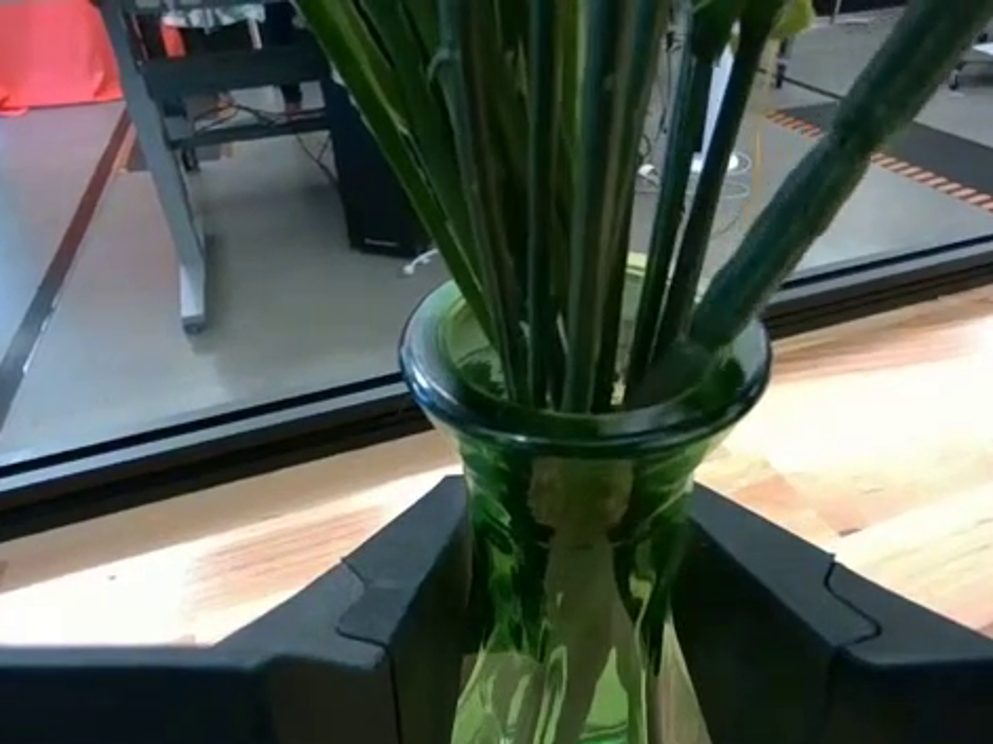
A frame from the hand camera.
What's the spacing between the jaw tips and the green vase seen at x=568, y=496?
1.5 in
